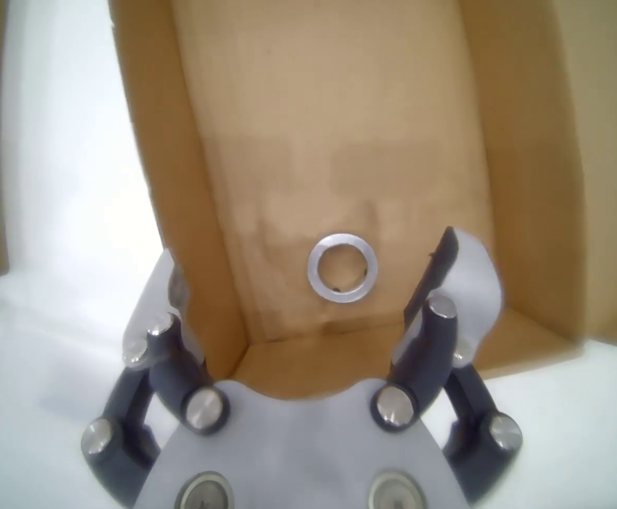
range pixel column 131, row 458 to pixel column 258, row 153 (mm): 171
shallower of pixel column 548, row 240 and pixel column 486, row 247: pixel column 548, row 240
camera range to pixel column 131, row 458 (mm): 63
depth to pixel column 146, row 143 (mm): 124
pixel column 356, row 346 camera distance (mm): 179
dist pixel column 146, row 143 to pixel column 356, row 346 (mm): 178
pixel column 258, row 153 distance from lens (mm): 179
